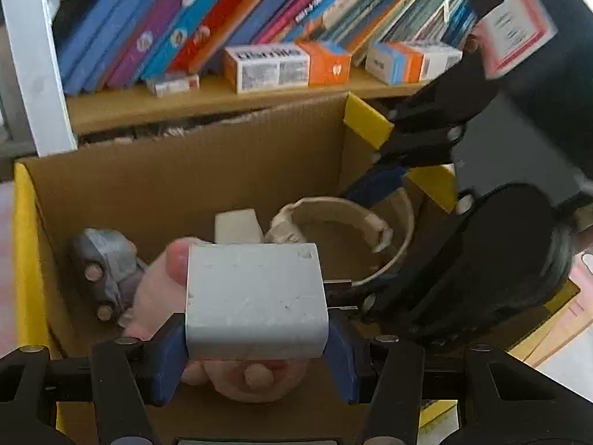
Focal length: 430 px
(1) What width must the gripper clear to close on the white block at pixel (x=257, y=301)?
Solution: Somewhere near 47 millimetres.
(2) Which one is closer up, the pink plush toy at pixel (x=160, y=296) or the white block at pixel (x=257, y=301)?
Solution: Looks like the white block.
